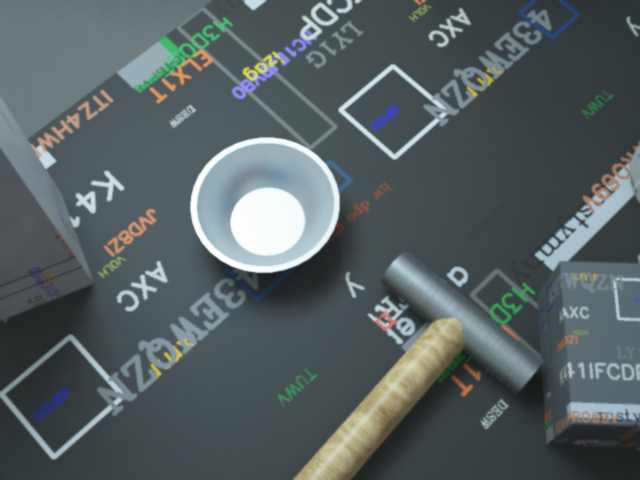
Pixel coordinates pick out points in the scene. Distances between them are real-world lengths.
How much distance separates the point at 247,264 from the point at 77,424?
145 millimetres

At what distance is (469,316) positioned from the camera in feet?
1.78

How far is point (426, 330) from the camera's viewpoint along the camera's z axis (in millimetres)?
549

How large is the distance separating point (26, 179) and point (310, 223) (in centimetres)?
19.9

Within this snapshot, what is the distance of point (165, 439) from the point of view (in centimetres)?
53.9

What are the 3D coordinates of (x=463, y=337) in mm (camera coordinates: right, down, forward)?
(89, 60, 542)

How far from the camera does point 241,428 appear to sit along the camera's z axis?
21.34 inches

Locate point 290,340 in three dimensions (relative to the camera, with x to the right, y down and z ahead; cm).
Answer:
(-1.9, 6.5, 56.4)

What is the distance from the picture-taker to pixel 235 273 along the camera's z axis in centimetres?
58.3

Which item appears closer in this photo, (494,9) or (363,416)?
(363,416)

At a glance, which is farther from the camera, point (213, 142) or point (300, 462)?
point (213, 142)

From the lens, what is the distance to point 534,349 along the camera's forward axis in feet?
1.84

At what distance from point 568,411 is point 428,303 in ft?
0.35

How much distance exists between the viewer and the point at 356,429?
516 millimetres

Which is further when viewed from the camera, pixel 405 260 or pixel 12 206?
pixel 405 260

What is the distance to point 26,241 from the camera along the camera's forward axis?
0.50 m

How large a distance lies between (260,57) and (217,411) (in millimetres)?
265

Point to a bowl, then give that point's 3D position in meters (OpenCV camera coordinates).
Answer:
[265,205], at (-0.037, -0.024, 0.598)
